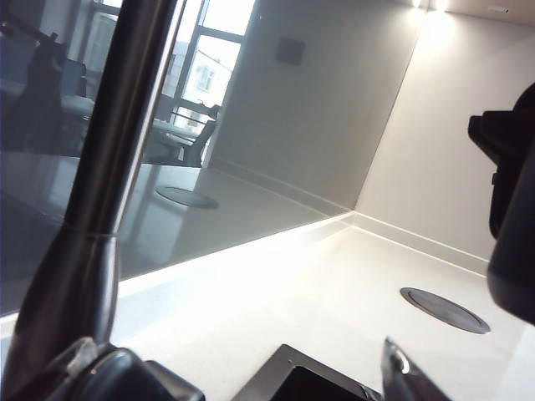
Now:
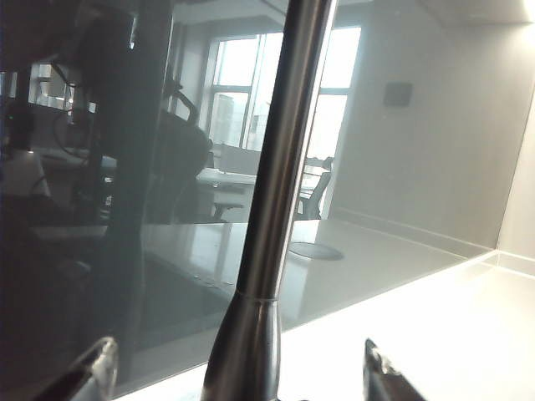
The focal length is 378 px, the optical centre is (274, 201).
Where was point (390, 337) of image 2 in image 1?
[250, 283]
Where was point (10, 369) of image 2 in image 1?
out of view
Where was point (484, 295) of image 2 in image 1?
[338, 249]
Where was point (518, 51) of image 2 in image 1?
[399, 31]
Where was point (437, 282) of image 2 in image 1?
[300, 236]
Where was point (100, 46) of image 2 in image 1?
out of view
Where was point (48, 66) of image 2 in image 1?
out of view
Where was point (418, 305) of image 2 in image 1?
[280, 255]
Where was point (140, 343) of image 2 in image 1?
out of view
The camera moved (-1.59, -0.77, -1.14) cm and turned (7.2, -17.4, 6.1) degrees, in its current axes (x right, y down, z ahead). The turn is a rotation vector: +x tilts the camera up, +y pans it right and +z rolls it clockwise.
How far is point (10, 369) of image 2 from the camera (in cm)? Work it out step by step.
Match in image 1: out of view, so can't triangulate
Estimated depth: about 18.9 cm
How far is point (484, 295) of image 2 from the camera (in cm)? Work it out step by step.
Match in image 1: (338, 249)
Lens distortion: small
Without the rotation = (338, 249) rotated by (-7.2, 17.4, -6.1) degrees = (478, 292)
Disparity in x = 478 - 484 = -6 px, too small to triangulate
Estimated depth: about 84.5 cm
